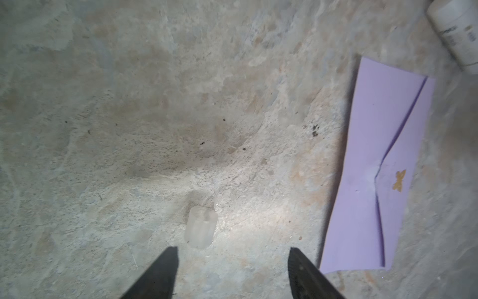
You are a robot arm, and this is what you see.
[request] I'd like to know the width of the small frosted cylinder. In mm, please.
[reply] I'd put it at 28 mm.
[request] i need the depth for the purple envelope
In mm, please.
[reply] About 180 mm.
[request] how long is the thing, the small frosted cylinder
In mm, please.
[reply] 39 mm or so.
